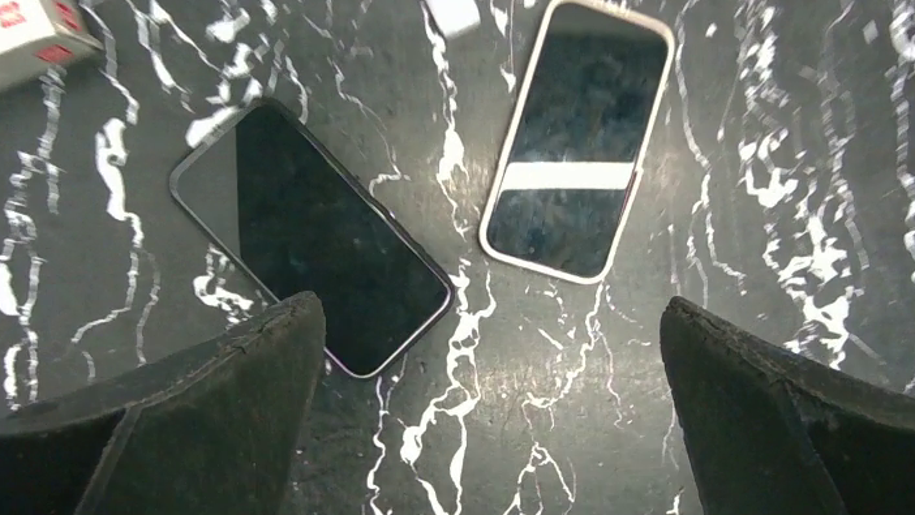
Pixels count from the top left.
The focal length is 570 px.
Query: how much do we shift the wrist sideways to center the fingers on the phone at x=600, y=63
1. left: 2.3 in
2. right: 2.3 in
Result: 2
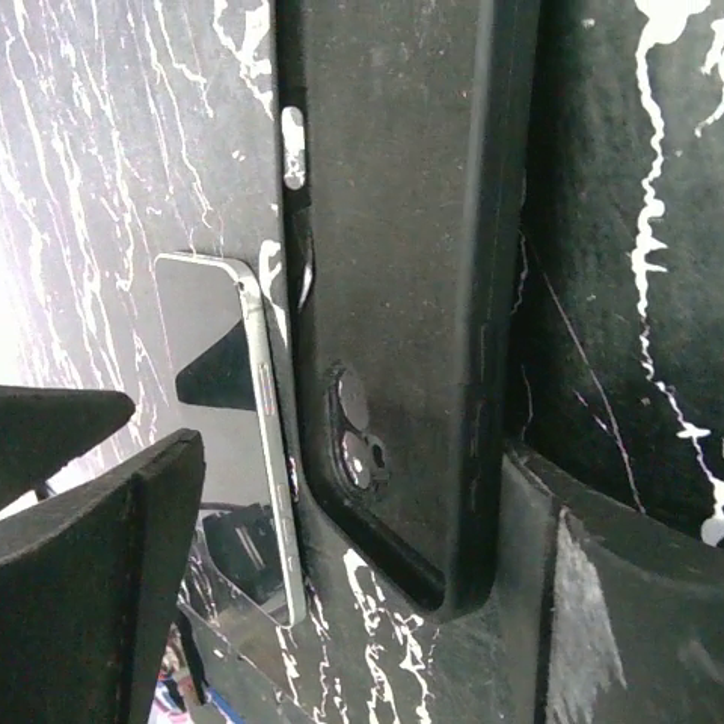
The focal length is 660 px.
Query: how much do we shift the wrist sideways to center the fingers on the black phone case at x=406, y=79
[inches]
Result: Right: 0.6 in.
